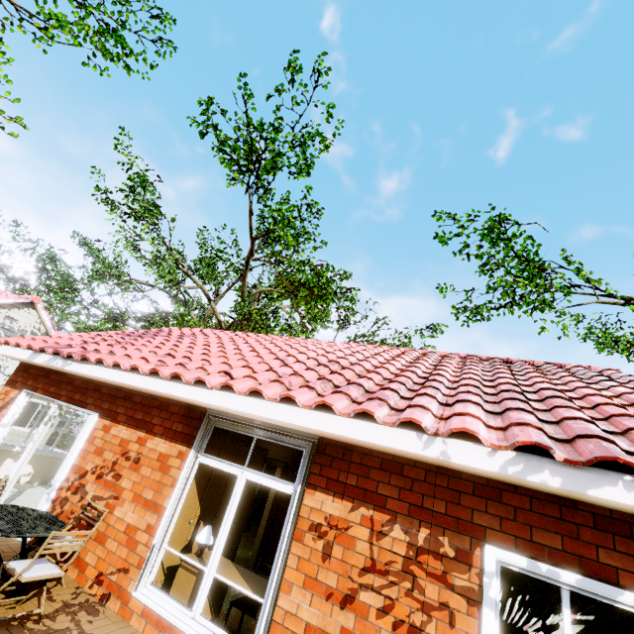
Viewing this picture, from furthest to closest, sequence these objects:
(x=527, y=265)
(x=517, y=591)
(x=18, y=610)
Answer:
1. (x=527, y=265)
2. (x=18, y=610)
3. (x=517, y=591)

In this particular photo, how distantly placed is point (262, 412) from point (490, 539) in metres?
2.77

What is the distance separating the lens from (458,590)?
3.03 m

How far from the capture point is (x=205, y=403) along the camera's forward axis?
15.1 ft

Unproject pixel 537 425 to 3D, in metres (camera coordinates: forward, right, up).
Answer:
(3.22, 2.24, -1.10)

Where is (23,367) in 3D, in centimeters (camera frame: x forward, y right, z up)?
(792, -734, -125)

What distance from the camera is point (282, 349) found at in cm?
814

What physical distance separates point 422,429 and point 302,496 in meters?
1.76

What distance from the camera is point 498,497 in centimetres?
326

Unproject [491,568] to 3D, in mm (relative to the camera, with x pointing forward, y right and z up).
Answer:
(3000, 1655, -2377)

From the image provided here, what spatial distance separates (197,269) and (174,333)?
23.6m

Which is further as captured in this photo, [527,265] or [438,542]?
[527,265]

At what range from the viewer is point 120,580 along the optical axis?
429cm

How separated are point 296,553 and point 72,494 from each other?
4.21m

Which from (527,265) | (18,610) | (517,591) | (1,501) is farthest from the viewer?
(527,265)

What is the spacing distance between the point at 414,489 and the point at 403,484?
4.9 inches

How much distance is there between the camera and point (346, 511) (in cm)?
371

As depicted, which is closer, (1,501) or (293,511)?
(293,511)

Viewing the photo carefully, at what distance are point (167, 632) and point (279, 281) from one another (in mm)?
17047

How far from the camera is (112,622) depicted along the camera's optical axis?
12.8 ft

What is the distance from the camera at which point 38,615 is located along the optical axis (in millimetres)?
3631

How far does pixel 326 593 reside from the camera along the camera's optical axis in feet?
11.1

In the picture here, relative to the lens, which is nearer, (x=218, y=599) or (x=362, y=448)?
(x=362, y=448)
